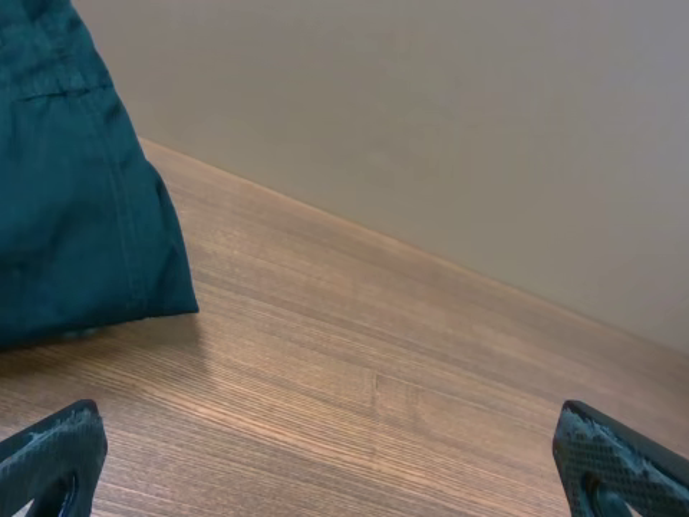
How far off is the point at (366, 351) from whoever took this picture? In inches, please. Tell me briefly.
Around 16.0 inches.
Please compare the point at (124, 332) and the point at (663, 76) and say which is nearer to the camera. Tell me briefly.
The point at (124, 332).
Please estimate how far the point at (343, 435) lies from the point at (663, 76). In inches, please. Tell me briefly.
Around 20.2 inches.
